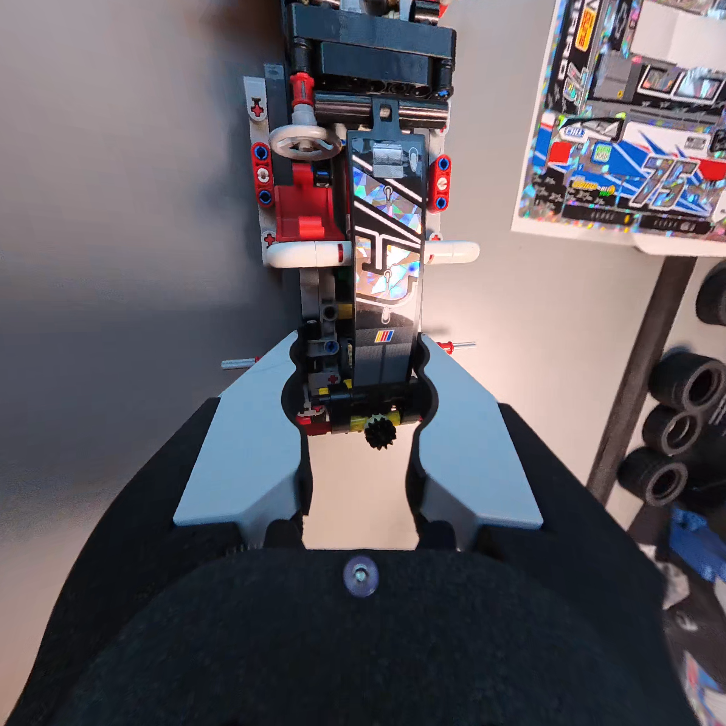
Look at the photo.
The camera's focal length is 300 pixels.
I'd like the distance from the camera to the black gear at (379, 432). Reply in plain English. Approximately 0.126 metres.
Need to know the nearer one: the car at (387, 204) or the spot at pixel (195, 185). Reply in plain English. The car at (387, 204) is nearer the lens.
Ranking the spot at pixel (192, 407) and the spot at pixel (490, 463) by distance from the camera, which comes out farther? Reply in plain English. The spot at pixel (192, 407) lies farther out.
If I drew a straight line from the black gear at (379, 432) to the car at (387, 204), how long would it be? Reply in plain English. It's about 0.085 metres.
